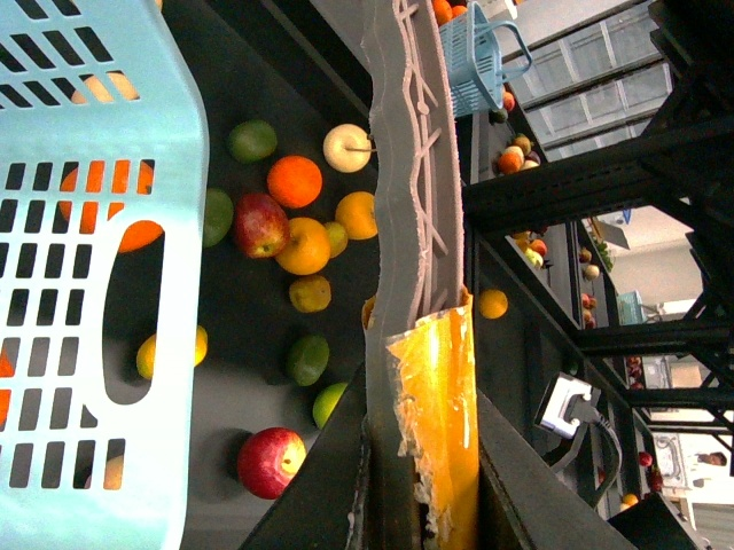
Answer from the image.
From this vantage point, how far off is the point at x=302, y=155 (cm)?

74

From this vantage point, how far off is the point at x=443, y=187 (cm)?

8

From this vantage point, how far off is the point at x=693, y=70 (cm)?

92

From this vantage point, how far off is the point at x=132, y=171 (cm)?

27

From this vantage point, how far off is the point at x=274, y=150 (cm)?

66

